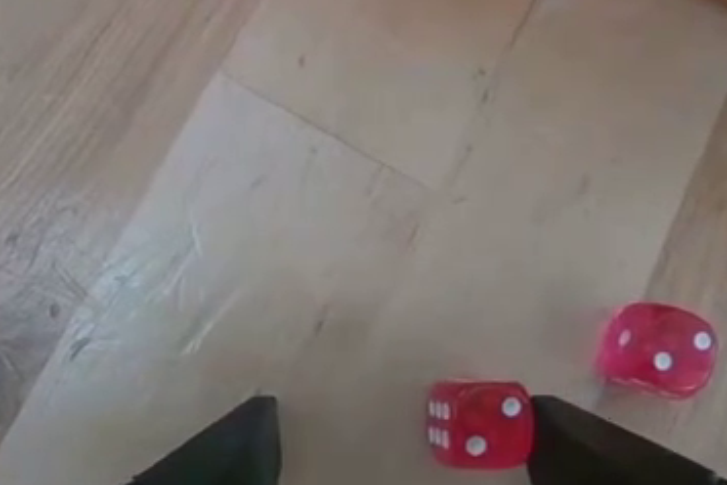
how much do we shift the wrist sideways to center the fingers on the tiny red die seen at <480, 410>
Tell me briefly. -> Probably 1.0 centimeters right.
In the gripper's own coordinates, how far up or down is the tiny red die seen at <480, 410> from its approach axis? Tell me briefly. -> Nudge it 0.4 centimeters up.
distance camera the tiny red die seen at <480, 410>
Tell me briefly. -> I'd say 10.4 centimeters.
